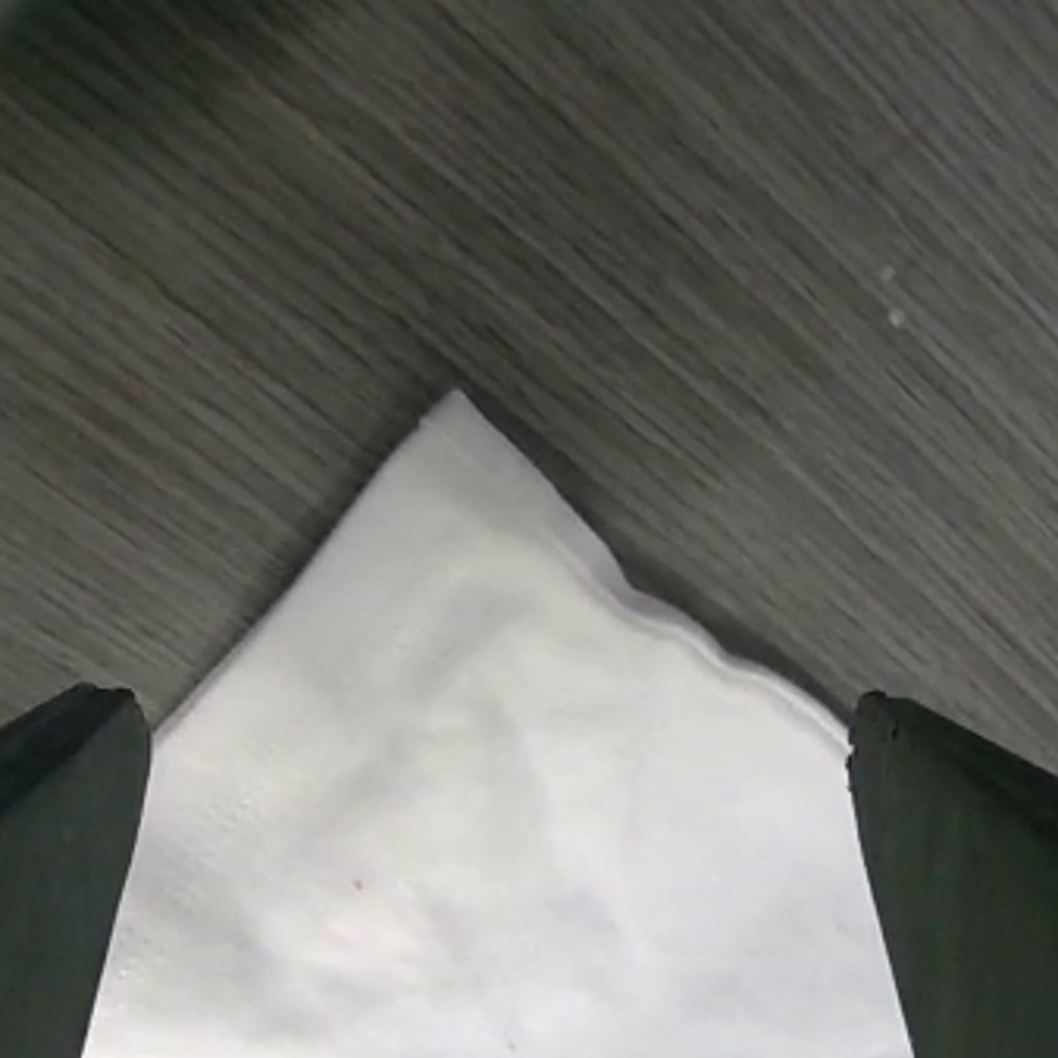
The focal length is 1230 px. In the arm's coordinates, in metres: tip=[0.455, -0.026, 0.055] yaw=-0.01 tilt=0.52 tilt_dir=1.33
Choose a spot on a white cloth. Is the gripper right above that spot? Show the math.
White cloth: at (502, 1018)
Where the gripper would land: (463, 600)
Gap right in the image ≈ 0.007 m
Gap up in the image ≈ -0.083 m
Image right, in the arm's axes = (cos(yaw), sin(yaw)) = (cos(-0.01), sin(-0.01)) = (1.000, -0.010)
Image up, in the arm's axes = (-sin(yaw), cos(yaw)) = (0.010, 1.000)
Move = gap right * image right + gap up * image up = 0.007 * (1.000, -0.010) + (-0.083) * (0.010, 1.000) = (0.006, -0.083) m
Target = tip + move = (0.455, -0.026) + (0.006, -0.083) = (0.461, -0.109) m
Length of the move = sqrt(0.006^2 + (-0.083)^2) = 0.083 m
Lined up (within 0.02 m)? 0.083 >= 0.02, so no
